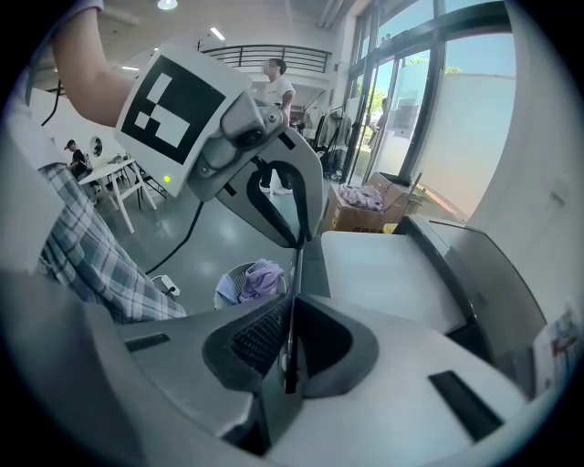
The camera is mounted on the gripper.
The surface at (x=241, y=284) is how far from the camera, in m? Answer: About 0.779 m from the camera.
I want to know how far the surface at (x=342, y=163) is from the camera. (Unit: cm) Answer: Depth: 299.4 cm.
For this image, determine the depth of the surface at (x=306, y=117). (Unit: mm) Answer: 4021 mm or so.
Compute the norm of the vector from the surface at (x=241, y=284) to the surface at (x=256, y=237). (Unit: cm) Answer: I'd say 66.5 cm.
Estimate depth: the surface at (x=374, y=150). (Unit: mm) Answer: 1894 mm, roughly.
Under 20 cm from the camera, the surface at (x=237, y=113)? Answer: yes
